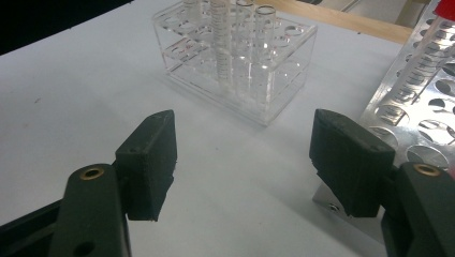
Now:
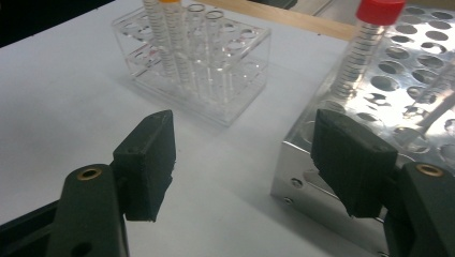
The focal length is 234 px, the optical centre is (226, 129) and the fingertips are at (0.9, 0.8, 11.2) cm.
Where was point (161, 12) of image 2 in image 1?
[205, 6]
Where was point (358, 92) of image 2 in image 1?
[423, 97]
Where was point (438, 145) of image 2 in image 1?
out of view
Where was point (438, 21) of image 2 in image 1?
out of view
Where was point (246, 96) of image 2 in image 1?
[285, 96]
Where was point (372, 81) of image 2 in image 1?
[436, 85]
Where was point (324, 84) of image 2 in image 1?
[381, 86]
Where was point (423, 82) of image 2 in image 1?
out of view
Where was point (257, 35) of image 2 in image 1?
[302, 33]
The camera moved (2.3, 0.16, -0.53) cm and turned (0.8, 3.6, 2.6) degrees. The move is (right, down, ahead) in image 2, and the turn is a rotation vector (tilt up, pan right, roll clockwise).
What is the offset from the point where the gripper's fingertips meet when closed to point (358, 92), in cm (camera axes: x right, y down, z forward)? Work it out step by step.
Same point in image 1: (423, 97)
Lens distortion: small
With the camera's turn undone = (423, 97) rotated by (-0.8, -3.6, -2.6) degrees = (397, 94)
Disparity in x = 397 - 358 = 39 px
Pixels from centre = 397 - 226 = 171 px
Depth = (focal length · move right - pixels from centre · move ahead) / disparity = (234 · 2.3 - 171 · (-0.53)) / 39 = (538.2 - (-90.63)) / 39 = 628.83 / 39 = 16.1 cm
Right of the camera = (x - centre x) · depth / focal length = (358 - 226) · 16.1 / 234 = 9.1 cm
Down from the camera = (y - centre y) · depth / focal length = (92 - 129) · 16.1 / 234 = -2.5 cm
From the fingertips = (right, down, depth) - fingertips = (9.1, -2.5, 16.1) - (0.9, 0.8, 11.2) = (8.2, -3.3, 4.9) cm
Between the fingers? no
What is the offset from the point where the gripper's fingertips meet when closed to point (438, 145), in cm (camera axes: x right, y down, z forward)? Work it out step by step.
Same point in image 1: out of view, so can't triangulate
Depth ≈ 13.1 cm
Right of the camera = (x - centre x) · depth / focal length = (438 - 226) · 13.1 / 234 = 11.9 cm
Down from the camera = (y - centre y) · depth / focal length = (145 - 129) · 13.1 / 234 = 0.9 cm
From the fingertips = (right, down, depth) - fingertips = (11.9, 0.9, 13.1) - (0.9, 0.8, 11.2) = (11.0, 0.1, 1.9) cm
Between the fingers? no
